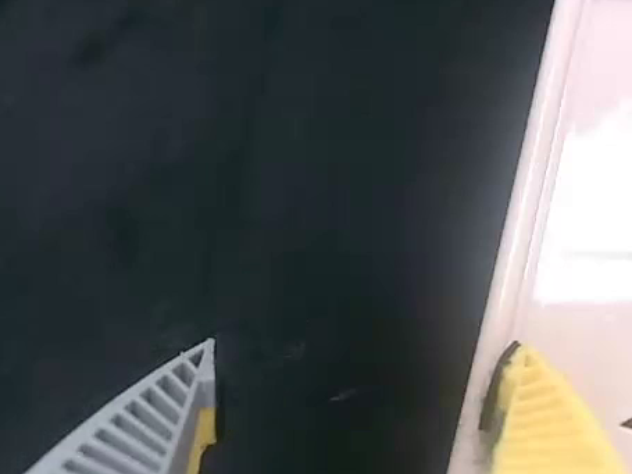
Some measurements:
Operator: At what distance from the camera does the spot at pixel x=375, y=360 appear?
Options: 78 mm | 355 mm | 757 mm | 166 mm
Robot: 166 mm
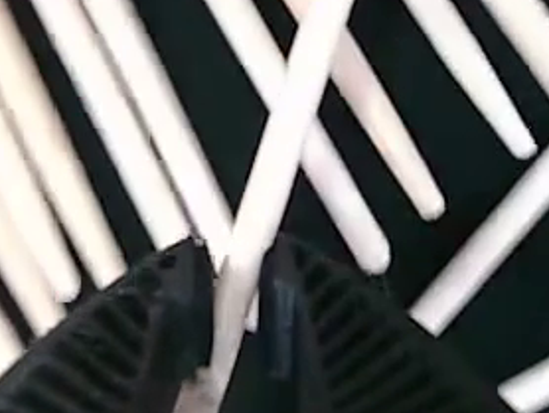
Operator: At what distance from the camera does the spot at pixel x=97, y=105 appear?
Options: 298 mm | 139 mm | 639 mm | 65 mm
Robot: 139 mm
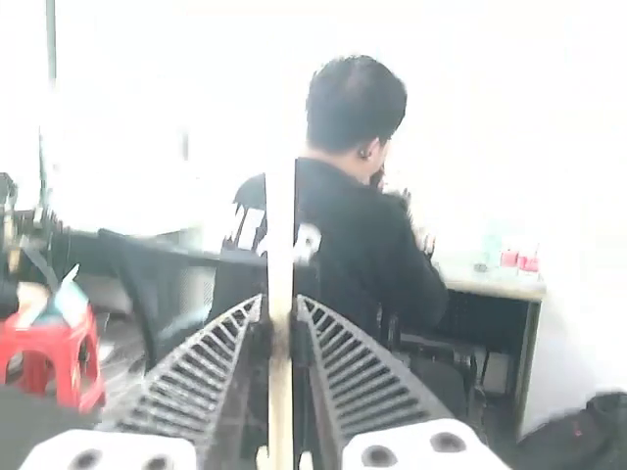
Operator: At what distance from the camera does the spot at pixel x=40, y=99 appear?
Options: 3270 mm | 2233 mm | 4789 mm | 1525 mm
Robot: 2233 mm
